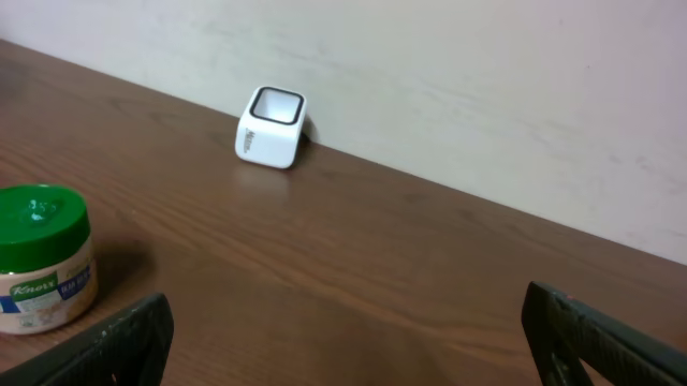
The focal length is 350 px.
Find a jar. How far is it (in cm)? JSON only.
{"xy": [48, 279], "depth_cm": 21.5}
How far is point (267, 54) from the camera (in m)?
0.595
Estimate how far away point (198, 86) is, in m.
0.655
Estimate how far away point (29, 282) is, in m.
0.209
